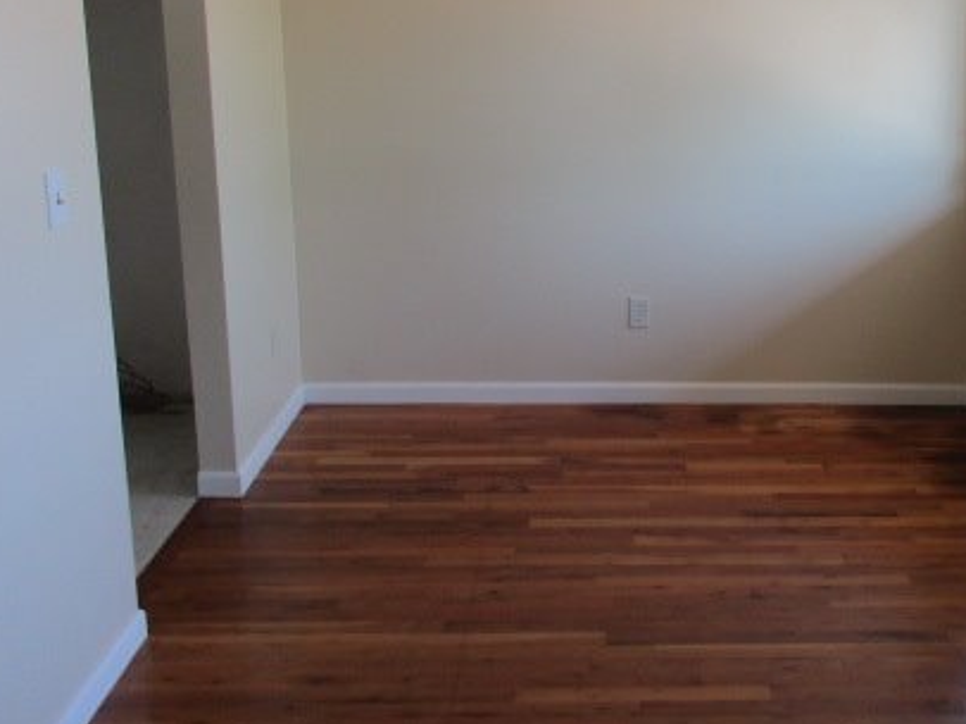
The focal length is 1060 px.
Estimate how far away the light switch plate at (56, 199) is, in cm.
224.0
